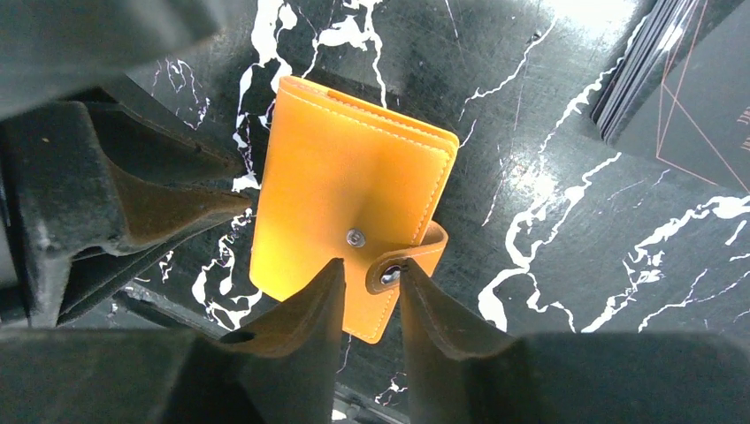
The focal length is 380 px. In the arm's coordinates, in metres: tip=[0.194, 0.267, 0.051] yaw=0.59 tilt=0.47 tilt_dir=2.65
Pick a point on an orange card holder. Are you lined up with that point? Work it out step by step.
Orange card holder: at (360, 161)
Where the gripper would land: (372, 260)
Offset right in the picture ≈ -0.007 m
Offset up in the picture ≈ 0.036 m
Picture right, in the arm's axes = (cos(yaw), sin(yaw)) = (cos(0.59), sin(0.59)) = (0.831, 0.556)
Picture up, in the arm's axes = (-sin(yaw), cos(yaw)) = (-0.556, 0.831)
Move = offset right × picture right + offset up × picture up = -0.007 × (0.831, 0.556) + 0.036 × (-0.556, 0.831) = (-0.026, 0.026) m
Goal = tip + move = (0.194, 0.267) + (-0.026, 0.026) = (0.168, 0.293) m
Distance to move = √((-0.026)² + 0.026²) = 0.037 m
Lined up (within 0.02 m)? 0.037 ≥ 0.02, so no
